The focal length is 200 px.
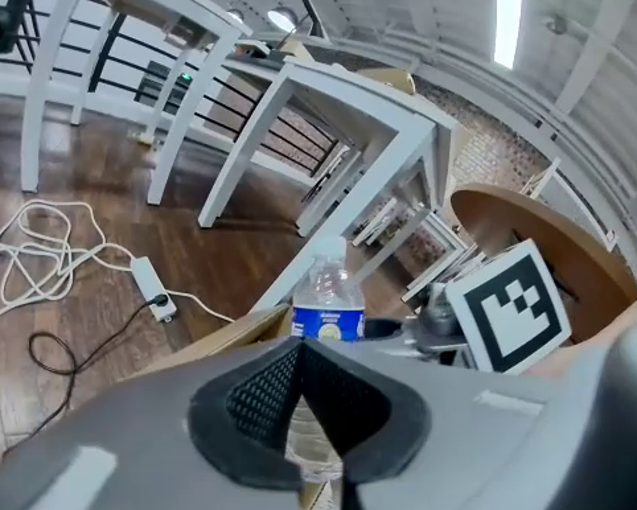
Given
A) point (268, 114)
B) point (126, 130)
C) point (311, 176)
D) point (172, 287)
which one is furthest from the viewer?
point (311, 176)

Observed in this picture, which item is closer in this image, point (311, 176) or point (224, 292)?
point (224, 292)

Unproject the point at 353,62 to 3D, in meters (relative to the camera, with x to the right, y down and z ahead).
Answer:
(0.685, -3.221, 2.511)

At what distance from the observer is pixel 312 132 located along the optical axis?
228.7 centimetres

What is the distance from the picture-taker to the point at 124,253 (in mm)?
439

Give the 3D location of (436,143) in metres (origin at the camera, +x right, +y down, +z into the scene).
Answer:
(0.259, -0.233, 0.362)

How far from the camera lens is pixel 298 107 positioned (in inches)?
50.25

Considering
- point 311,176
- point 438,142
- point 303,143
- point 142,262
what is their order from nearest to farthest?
point 438,142 < point 142,262 < point 303,143 < point 311,176

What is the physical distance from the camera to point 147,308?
1.328 ft

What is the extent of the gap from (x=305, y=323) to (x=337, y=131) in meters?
0.969

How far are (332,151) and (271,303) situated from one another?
2.722m

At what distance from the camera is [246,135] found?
0.581m

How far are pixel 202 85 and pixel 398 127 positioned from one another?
1.971 feet

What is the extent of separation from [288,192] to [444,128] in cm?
176.2

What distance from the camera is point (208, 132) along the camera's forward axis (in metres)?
1.429

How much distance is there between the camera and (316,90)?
17.68 inches

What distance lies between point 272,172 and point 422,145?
207.2 cm

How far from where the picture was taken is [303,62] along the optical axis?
444 mm

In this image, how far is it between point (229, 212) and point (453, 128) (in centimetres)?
100.2

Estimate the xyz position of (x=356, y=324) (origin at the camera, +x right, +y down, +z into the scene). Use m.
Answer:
(0.033, 0.059, 0.167)

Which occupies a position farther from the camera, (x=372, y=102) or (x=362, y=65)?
(x=362, y=65)

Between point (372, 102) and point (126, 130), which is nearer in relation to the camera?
point (372, 102)

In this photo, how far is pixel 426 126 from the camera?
0.314m
